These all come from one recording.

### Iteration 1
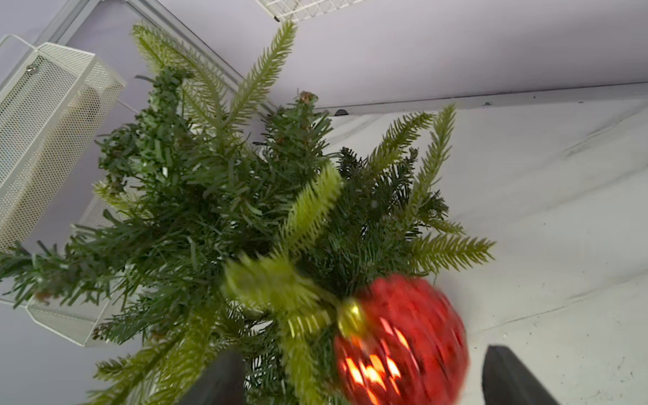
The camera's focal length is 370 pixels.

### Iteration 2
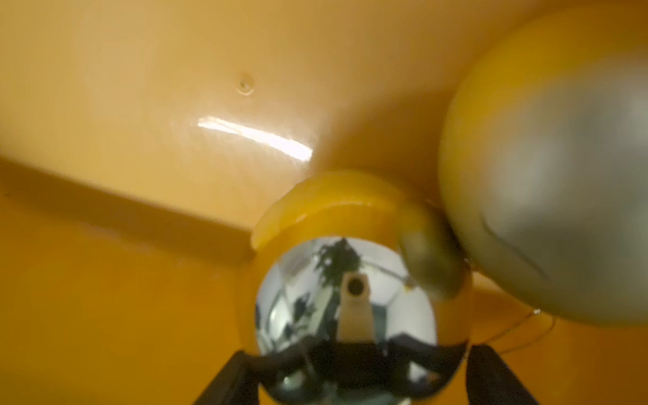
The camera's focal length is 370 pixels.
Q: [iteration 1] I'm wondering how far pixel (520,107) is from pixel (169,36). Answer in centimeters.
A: 62.3 centimeters
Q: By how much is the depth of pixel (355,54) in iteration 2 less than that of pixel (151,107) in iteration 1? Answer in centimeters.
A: 9.0 centimeters
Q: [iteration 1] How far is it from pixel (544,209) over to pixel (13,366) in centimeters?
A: 77.0 centimeters
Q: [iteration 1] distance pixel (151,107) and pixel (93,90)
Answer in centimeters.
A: 40.7 centimeters
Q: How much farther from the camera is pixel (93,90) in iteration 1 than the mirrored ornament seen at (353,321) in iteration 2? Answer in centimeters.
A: 44.0 centimeters
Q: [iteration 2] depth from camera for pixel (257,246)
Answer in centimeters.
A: 9.0 centimeters
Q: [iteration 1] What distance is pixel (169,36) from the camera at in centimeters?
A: 69.5 centimeters
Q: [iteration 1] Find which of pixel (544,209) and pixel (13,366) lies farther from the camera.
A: pixel (13,366)
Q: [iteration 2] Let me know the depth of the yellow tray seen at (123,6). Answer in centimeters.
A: 11.0 centimeters
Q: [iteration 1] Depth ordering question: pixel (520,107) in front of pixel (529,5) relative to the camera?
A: no
